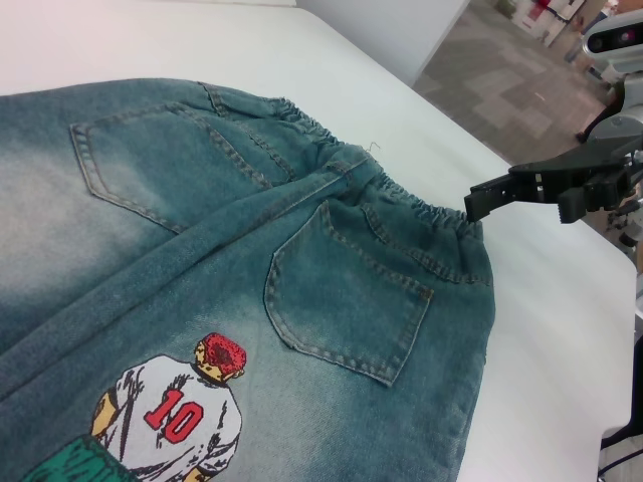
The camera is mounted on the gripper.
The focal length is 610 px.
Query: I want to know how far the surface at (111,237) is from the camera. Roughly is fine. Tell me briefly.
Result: The surface at (111,237) sits about 0.32 meters away.
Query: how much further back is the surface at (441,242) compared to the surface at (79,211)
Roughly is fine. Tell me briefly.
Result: Depth difference is 0.14 meters.
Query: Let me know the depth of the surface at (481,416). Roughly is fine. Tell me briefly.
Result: I'd say 0.38 meters.
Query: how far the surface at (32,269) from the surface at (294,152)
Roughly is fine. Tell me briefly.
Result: My estimate is 0.24 meters.
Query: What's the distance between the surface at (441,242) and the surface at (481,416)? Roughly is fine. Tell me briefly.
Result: Estimated: 0.14 meters.
